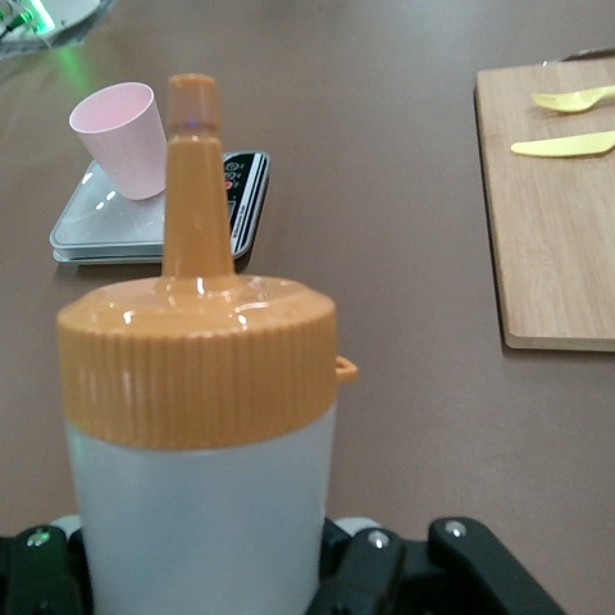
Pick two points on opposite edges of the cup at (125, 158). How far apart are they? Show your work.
True size ≈ 10.1 cm
Opposite edges: (106, 88), (136, 199)
Size in pixels = √((136 - 106)² + (199 - 88)²) = 115 px
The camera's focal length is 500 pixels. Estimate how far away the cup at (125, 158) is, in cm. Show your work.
Depth = focal length · true size / size in pixels = 500 · 10.1 / 115 = 43.9 cm
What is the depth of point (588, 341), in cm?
32.0
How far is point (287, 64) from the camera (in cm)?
63.7
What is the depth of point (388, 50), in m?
0.60
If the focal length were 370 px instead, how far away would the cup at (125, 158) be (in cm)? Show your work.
Depth = focal length · true size / size in pixels = 370 · 10.1 / 115 = 32.5 cm
